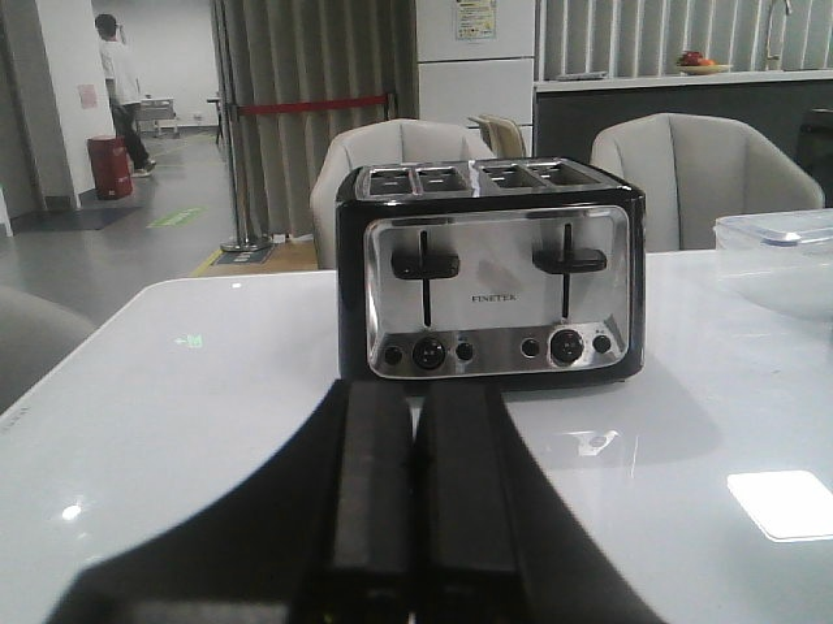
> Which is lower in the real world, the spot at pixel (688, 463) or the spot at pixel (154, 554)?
The spot at pixel (688, 463)
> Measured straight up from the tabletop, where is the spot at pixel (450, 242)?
14.2 centimeters
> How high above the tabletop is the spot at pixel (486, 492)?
21.9 centimeters
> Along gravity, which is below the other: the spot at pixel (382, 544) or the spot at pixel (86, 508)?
The spot at pixel (86, 508)
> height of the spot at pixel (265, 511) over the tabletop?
22.4 centimeters
